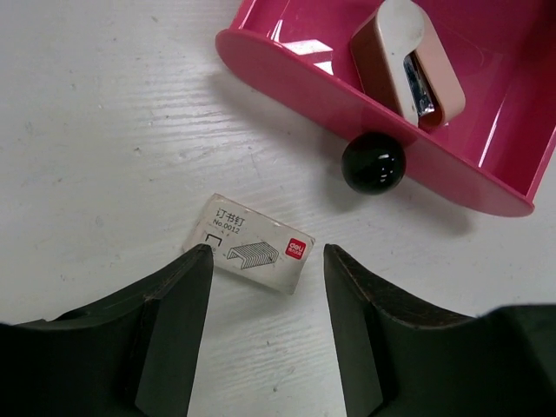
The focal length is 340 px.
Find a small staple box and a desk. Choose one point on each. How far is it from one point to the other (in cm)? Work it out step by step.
Small staple box: at (254, 254), depth ≈ 16.8 cm
Desk: at (103, 130), depth ≈ 15.4 cm
Difference across the image ≈ 8.9 cm
Depth difference = 16.8 − 15.4 = 1.4 cm
Straight-line distance = √(difference across the image² + depth difference²) = √(8.9² + 1.4²) = 9.0 cm
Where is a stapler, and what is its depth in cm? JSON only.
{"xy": [408, 62], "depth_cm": 16.2}
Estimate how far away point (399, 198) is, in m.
0.195
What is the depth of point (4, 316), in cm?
14.3
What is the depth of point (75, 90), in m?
0.151
